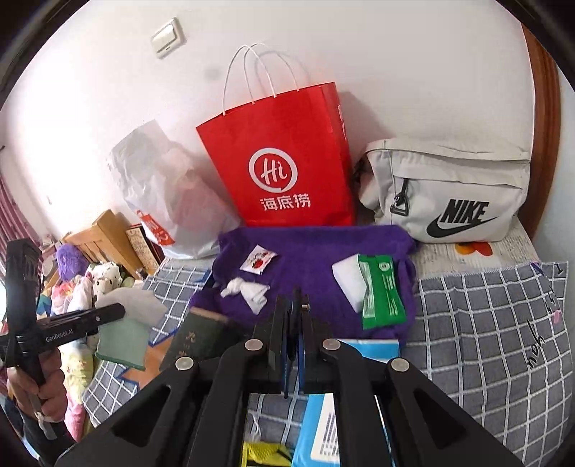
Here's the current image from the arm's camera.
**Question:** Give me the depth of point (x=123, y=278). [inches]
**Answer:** 38.1

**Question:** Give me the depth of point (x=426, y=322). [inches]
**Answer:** 9.9

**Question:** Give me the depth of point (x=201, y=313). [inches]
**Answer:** 11.8

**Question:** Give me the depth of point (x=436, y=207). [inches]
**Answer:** 11.5

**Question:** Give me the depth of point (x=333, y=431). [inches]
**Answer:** 5.9

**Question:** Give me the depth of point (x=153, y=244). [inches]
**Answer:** 31.5

